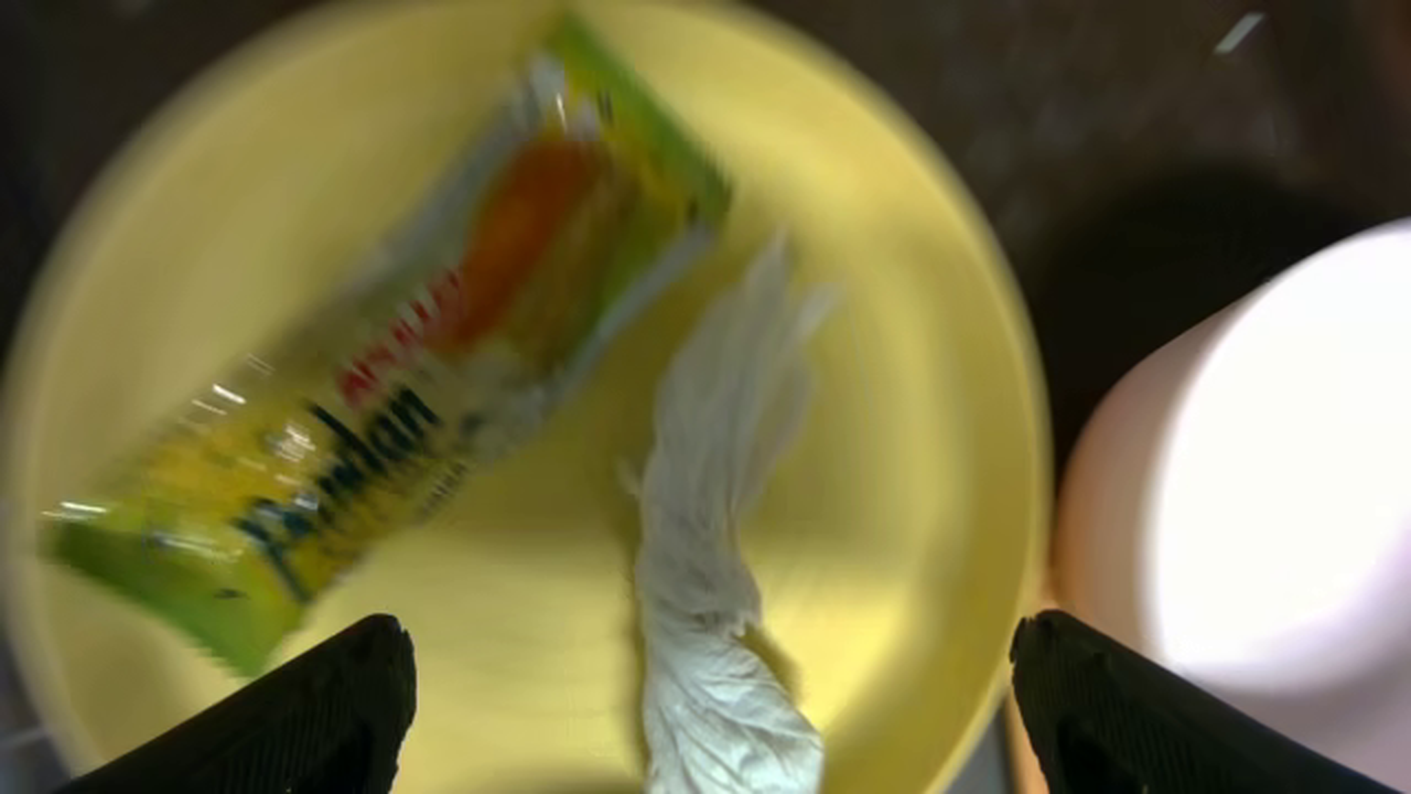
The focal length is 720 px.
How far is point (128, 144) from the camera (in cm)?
15.1
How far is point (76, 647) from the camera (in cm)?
12.4
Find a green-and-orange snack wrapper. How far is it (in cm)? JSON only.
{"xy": [340, 428], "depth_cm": 13.8}
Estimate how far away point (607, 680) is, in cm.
15.0
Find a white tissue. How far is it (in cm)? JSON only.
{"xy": [733, 739], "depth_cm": 14.8}
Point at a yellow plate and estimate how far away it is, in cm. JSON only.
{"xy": [261, 184], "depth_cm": 13.9}
